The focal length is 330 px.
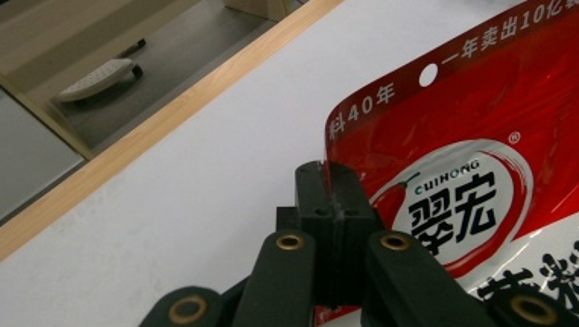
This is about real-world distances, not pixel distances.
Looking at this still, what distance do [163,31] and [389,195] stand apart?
2.210 meters

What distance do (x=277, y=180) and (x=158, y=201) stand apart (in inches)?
4.88

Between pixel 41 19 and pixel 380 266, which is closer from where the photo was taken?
pixel 380 266

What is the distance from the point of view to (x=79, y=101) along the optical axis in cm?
173.2

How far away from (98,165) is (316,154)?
0.960 feet

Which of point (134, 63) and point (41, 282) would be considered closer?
point (41, 282)

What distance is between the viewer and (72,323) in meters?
0.268

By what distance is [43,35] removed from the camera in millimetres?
1077

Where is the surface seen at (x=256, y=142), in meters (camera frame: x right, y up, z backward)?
(-0.035, 0.022, -0.349)

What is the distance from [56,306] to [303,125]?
28.0 cm

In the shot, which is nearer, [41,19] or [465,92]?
[465,92]

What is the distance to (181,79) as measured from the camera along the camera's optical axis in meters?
1.622

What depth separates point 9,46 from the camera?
1029mm

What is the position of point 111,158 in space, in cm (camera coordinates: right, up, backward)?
(-22.9, 0.6, -42.2)

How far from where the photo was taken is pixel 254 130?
361mm

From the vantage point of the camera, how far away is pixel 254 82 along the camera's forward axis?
0.415 meters

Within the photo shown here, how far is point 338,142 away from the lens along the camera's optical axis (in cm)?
10.9
